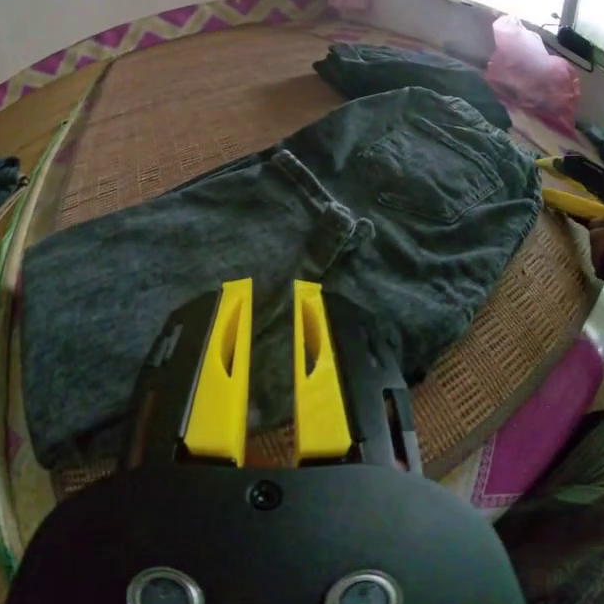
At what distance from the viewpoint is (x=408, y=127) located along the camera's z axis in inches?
16.73

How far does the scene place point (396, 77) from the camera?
0.518 m

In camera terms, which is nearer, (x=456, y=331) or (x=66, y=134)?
(x=456, y=331)

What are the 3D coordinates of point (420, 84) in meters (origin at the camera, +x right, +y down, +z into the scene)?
(0.299, -0.509, 0.522)

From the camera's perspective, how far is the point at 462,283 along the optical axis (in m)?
0.302

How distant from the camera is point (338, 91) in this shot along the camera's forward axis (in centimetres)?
60.5

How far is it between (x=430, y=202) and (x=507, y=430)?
0.289 m

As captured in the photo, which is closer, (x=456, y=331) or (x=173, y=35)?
(x=456, y=331)

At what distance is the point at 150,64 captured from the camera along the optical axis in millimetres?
869

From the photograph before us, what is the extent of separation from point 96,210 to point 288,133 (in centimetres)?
37.5

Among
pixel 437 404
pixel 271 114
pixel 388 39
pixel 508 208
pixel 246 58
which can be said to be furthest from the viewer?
pixel 388 39

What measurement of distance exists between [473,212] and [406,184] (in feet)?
0.339

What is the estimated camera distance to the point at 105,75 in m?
0.867

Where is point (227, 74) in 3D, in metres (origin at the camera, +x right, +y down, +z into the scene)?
(-0.225, -0.726, 0.701)

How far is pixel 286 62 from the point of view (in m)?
0.757

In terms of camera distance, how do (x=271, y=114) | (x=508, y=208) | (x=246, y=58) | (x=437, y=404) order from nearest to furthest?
(x=437, y=404), (x=508, y=208), (x=271, y=114), (x=246, y=58)

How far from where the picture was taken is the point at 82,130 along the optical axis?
0.548 metres

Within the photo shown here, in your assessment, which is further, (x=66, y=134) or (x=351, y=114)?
(x=66, y=134)

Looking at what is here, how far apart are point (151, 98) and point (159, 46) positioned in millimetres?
1147

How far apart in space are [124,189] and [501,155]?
67.1cm

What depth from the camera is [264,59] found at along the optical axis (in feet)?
2.592

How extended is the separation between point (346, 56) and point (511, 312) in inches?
27.31

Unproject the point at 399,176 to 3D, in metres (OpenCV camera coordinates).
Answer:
(0.141, -0.174, 0.364)
